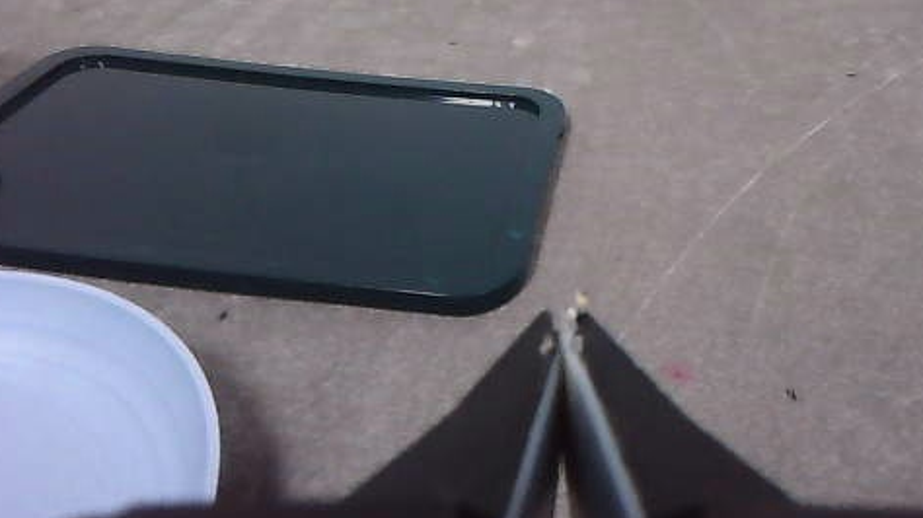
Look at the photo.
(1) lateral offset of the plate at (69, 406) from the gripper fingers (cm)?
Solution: About 15.4 cm left.
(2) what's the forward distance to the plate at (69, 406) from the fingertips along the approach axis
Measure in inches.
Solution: About 4.9 in.
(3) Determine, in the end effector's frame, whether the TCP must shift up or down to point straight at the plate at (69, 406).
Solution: It's down.
